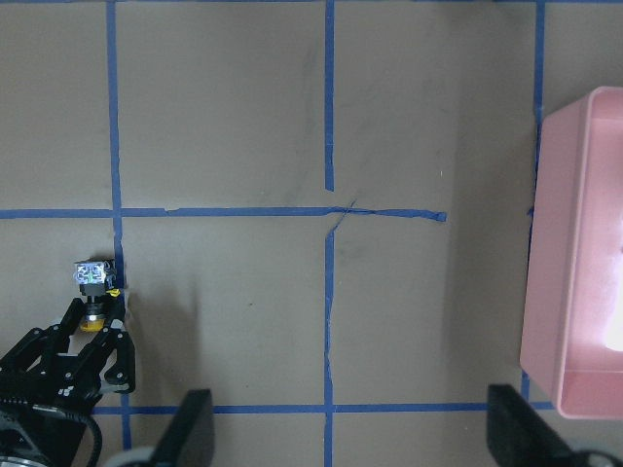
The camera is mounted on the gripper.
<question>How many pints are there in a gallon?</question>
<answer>8 pints</answer>
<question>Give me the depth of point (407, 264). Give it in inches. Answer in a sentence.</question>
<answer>The scene depth at point (407, 264) is 20.7 in.</answer>
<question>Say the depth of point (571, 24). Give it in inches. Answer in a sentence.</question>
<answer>In this image, the depth of point (571, 24) is roughly 19.7 in.</answer>
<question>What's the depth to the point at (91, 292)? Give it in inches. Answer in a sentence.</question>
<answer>Along the camera's viewing axis, the point at (91, 292) is 19.5 in out.</answer>
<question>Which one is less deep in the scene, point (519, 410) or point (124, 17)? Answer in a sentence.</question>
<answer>In the depth comparison of point (519, 410) and point (124, 17), the closer one is point (519, 410).</answer>
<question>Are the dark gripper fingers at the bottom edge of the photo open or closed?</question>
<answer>They are open, with a wide gap between them.</answer>
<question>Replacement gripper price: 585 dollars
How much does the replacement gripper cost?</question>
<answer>585 dollars</answer>
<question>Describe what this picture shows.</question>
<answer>A grey surface is marked into a grid with blue tape, with a pink container on the right, a black robotic gripper by a small silver, black and yellow object on the left, and blurry dark shapes along the bottom edge.</answer>
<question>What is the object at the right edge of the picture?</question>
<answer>It is a pink plastic bin or tray with raised sides.</answer>
